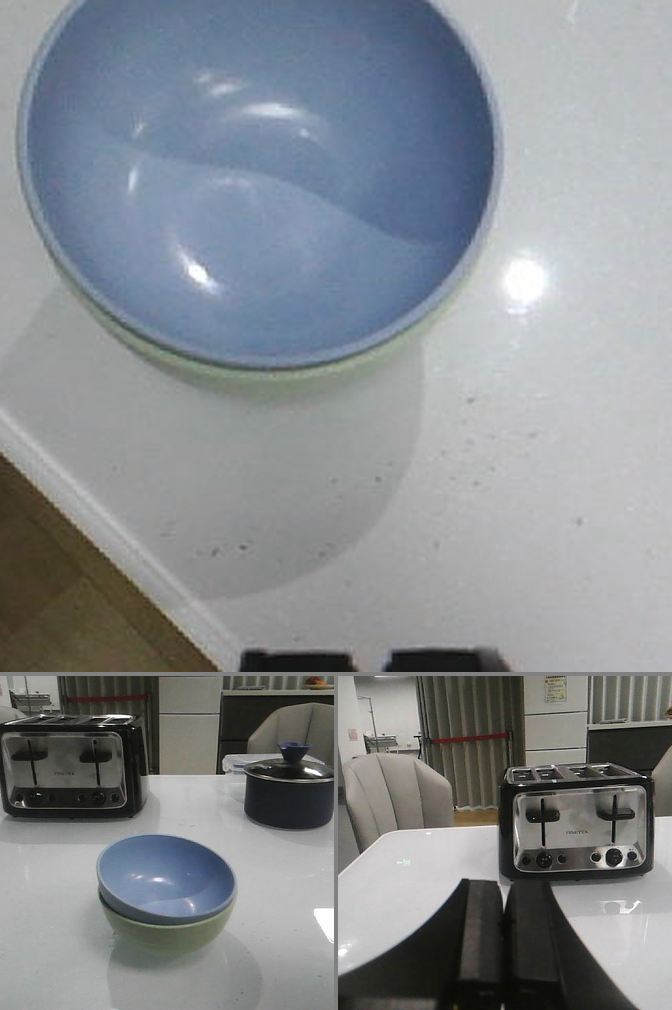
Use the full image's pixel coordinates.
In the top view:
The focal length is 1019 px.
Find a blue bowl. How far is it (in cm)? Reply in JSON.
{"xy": [258, 167], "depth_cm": 34.9}
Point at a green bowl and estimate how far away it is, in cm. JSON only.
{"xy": [318, 368], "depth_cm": 28.2}
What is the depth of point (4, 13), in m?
0.393
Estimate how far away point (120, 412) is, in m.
0.336
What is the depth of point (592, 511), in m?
0.332
